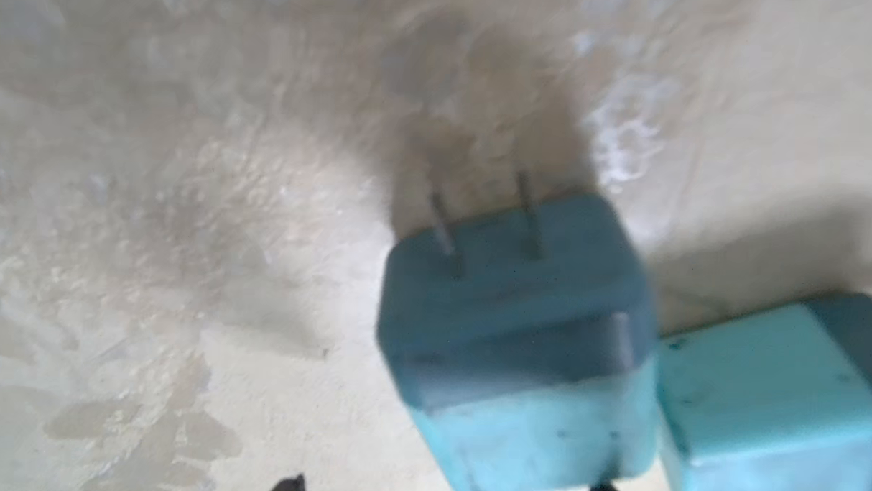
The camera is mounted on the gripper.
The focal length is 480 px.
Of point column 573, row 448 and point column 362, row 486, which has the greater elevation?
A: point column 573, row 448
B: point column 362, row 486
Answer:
A
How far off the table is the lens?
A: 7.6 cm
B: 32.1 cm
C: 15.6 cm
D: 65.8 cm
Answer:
A
